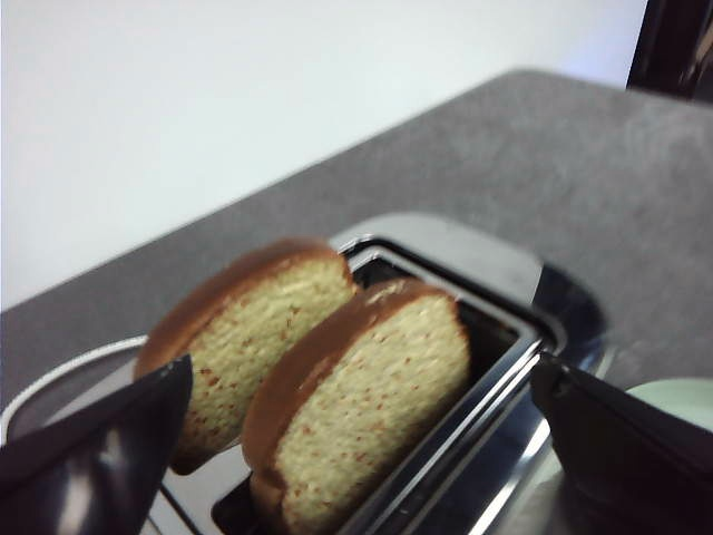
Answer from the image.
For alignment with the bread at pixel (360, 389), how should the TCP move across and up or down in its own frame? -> left 0.2 centimetres, down 3.5 centimetres
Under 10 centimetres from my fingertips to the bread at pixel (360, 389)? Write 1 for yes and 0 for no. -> 1
